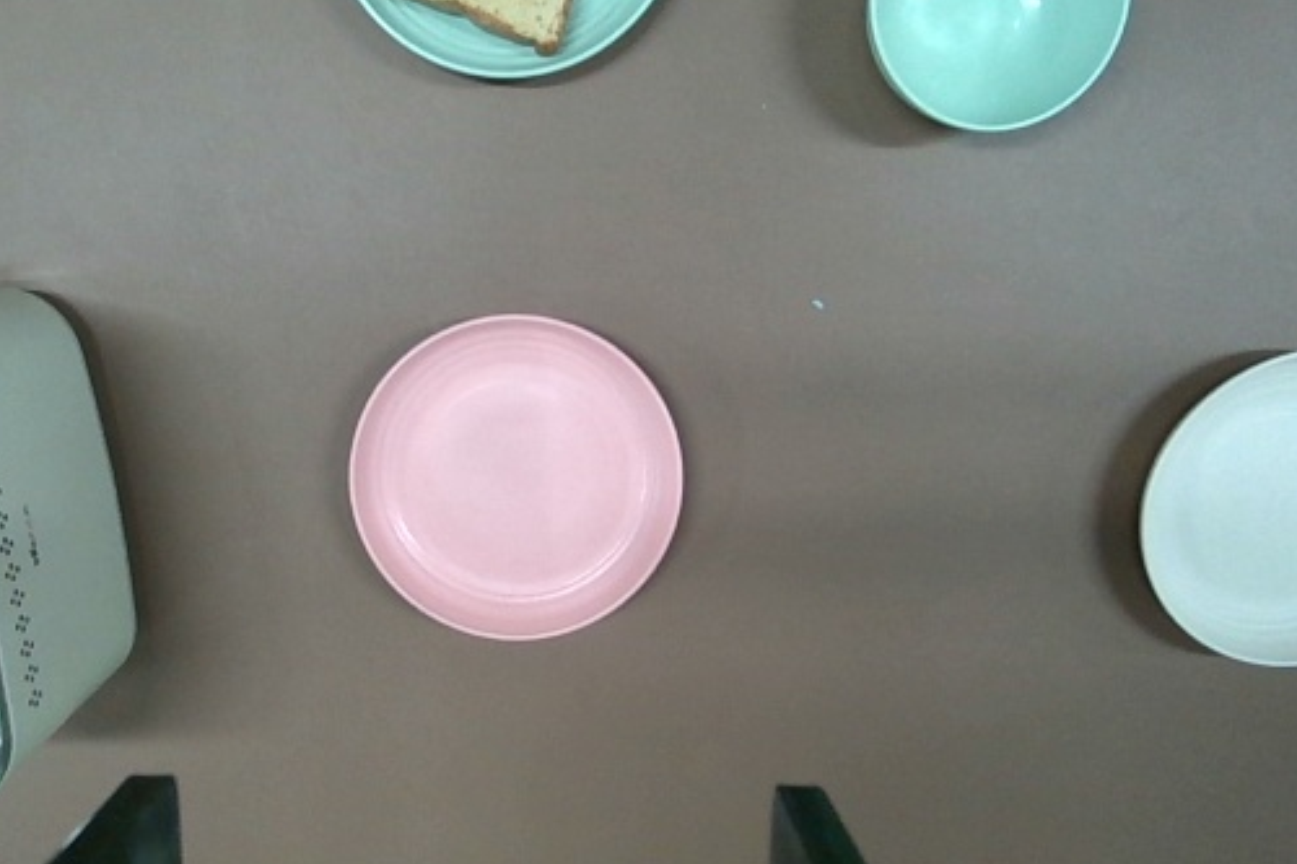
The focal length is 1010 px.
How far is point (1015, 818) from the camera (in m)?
0.662
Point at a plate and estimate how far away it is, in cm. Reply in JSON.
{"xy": [517, 455], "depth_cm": 61.9}
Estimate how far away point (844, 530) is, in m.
0.627
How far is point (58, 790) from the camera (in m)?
0.665
